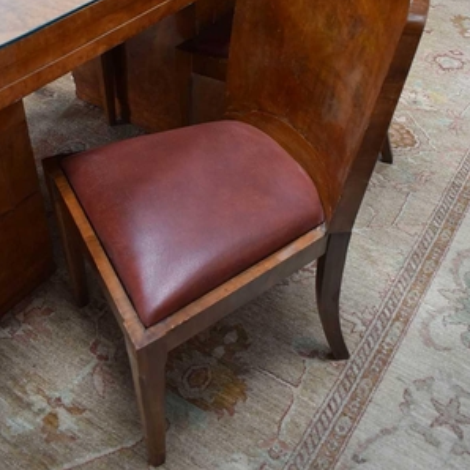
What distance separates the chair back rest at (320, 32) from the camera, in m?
1.419 m

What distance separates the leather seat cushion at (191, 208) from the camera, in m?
1.398 m

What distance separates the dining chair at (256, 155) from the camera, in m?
1.506 m

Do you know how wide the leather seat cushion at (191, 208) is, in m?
0.362 m

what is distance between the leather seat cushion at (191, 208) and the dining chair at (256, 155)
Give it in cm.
17.1 cm

